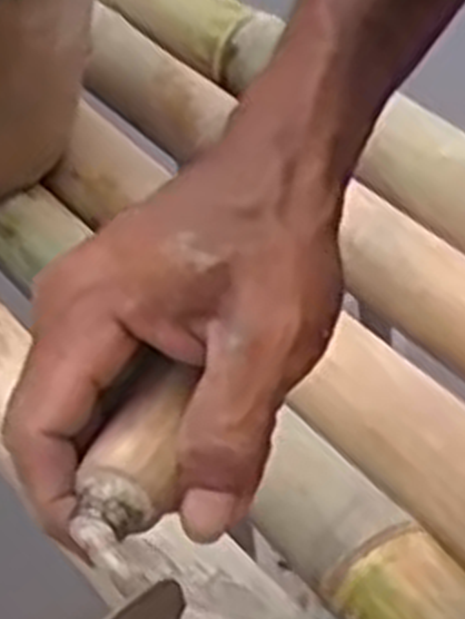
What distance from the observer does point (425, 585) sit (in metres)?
0.517

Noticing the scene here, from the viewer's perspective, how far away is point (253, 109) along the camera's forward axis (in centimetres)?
38.0

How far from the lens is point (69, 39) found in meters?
0.681

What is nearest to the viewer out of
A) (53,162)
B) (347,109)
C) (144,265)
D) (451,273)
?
(144,265)

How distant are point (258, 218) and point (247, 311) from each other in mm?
29

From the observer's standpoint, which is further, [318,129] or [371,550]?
[371,550]

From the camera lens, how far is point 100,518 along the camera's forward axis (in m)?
0.324

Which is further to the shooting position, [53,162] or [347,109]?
[53,162]

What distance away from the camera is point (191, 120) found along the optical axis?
2.666 ft

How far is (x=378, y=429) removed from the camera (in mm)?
592

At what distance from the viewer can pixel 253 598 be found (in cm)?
50.0

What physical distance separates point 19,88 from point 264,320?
369 mm

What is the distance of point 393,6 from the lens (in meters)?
0.392

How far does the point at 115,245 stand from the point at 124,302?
18 millimetres

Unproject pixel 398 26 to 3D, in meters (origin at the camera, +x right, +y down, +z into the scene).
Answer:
(0.052, -0.089, 0.395)

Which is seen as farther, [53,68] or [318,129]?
[53,68]

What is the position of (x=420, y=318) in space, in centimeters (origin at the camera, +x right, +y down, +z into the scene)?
(10.0, 0.6, 64.7)

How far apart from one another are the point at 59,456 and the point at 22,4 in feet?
1.079

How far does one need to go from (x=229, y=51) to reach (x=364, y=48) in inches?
18.01

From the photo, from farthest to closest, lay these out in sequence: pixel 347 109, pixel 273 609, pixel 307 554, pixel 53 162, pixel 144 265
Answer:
pixel 53 162 → pixel 307 554 → pixel 273 609 → pixel 347 109 → pixel 144 265

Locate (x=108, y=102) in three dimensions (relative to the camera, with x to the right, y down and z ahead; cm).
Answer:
(-8.2, -13.5, 80.6)

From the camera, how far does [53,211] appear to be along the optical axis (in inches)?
28.35

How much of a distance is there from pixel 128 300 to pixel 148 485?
53mm
